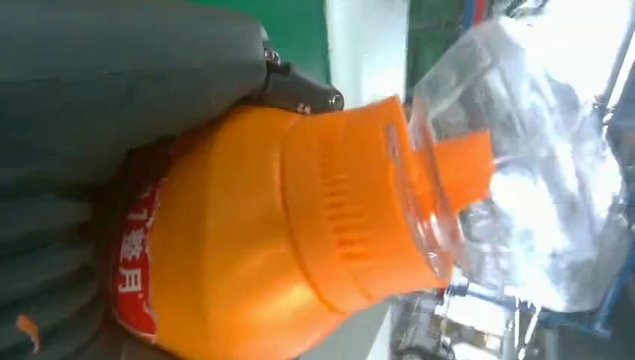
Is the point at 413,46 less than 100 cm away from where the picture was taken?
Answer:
Nope.
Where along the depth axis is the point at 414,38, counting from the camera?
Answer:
76.8 in.
